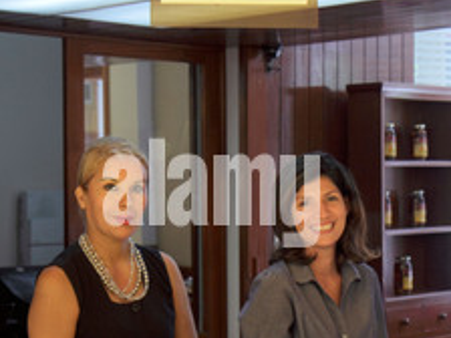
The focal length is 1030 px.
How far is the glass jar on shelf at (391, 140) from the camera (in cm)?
584.0
